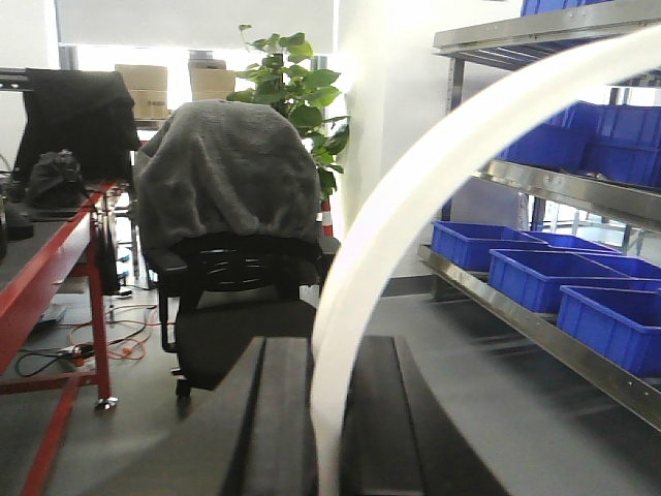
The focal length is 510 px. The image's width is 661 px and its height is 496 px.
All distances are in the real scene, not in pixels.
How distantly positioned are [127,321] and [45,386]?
598 millimetres

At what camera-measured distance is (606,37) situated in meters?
1.70

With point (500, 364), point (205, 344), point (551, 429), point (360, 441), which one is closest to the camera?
point (360, 441)

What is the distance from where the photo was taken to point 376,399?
8.2 centimetres

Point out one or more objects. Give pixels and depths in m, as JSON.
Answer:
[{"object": "white strap", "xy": [434, 155], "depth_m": 0.079}]

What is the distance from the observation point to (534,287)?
1.66 metres

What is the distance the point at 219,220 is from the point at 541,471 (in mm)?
1366

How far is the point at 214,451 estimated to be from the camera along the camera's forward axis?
68 millimetres

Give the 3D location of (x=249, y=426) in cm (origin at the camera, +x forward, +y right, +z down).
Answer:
(7.6, -1.0, 3.0)

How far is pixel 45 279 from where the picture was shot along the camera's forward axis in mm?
1004

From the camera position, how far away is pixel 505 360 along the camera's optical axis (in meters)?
2.39

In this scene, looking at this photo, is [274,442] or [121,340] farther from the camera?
[121,340]

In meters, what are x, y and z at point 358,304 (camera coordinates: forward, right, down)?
(0.080, 0.007, 0.012)

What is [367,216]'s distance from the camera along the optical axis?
8.6cm

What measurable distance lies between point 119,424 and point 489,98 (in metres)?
2.00

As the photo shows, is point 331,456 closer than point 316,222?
Yes

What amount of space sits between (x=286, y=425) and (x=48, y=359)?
253.8 cm

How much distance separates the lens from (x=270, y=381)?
0.09 metres
